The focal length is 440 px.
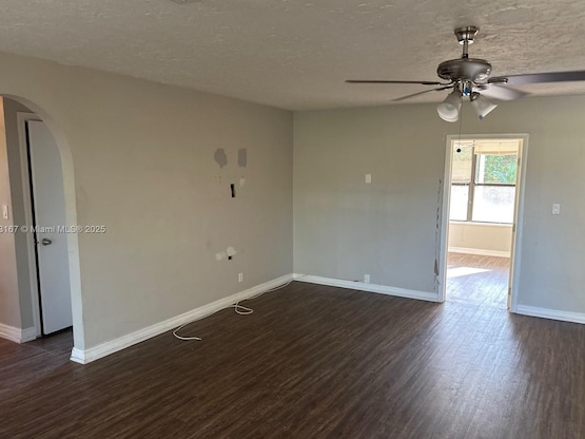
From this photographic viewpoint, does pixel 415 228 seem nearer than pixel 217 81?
No

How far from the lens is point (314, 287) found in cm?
608

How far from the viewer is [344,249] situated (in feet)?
19.9

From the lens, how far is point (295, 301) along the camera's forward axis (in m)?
5.44

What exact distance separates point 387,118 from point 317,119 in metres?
1.00

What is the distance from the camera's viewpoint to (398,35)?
100.0 inches

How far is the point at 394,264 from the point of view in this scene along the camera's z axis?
5666 millimetres

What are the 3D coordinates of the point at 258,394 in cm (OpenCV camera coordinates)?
(-25, 130, 321)

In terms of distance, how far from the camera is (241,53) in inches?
119

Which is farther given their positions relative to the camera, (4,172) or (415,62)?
(4,172)

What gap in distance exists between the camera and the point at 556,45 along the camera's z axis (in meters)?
2.72

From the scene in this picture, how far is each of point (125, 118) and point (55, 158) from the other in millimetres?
940

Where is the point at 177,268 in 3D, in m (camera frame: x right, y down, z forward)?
(-1.18, 0.51, 4.53)

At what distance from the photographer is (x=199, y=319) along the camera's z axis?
15.6 feet

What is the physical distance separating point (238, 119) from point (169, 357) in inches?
109

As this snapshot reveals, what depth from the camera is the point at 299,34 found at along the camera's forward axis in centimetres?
256

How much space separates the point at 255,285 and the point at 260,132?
1978mm

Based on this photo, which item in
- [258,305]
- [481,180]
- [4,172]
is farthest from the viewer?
[481,180]

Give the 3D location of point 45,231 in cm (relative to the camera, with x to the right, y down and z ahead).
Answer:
(-238, 12, 429)

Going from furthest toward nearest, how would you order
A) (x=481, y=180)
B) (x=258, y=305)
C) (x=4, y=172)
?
(x=481, y=180) → (x=258, y=305) → (x=4, y=172)

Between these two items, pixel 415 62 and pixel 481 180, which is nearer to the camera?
pixel 415 62

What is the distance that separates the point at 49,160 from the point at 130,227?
107 cm

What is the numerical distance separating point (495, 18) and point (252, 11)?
1245 mm
